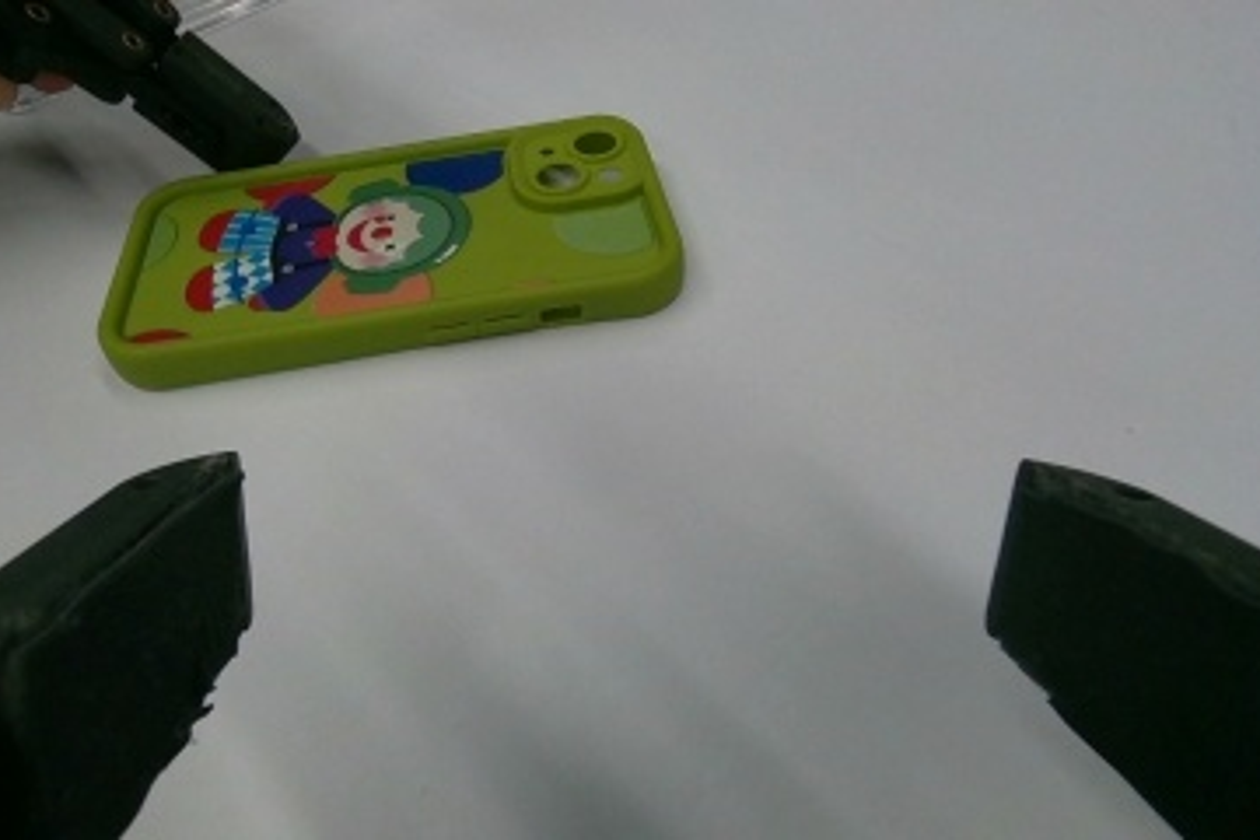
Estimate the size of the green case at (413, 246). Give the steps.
True span ≈ 15.0 cm
Opposite edges: (110, 293), (667, 207)
Span in pixels = √((667 - 110)² + (293 - 207)²) = 564 px
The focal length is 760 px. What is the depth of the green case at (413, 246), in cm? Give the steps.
Distance from the camera = focal length · true span / span in pixels = 760 · 15.0 / 564 = 20.2 cm
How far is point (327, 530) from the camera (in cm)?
16.7
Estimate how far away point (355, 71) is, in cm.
28.8
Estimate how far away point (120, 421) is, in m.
0.192
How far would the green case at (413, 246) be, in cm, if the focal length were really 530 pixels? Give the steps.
Distance from the camera = focal length · true span / span in pixels = 530 · 15.0 / 564 = 14.1 cm
